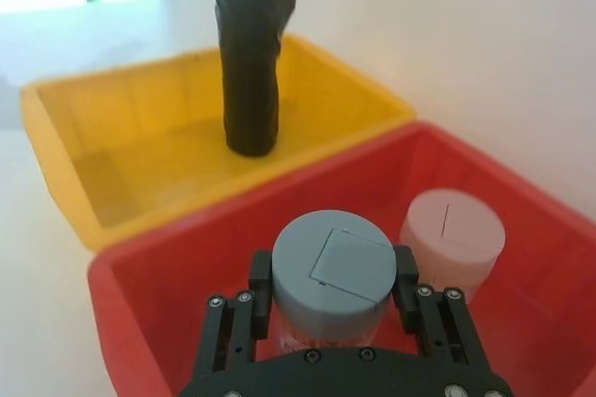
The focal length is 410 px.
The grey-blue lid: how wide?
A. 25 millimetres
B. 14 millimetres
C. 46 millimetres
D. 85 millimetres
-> C
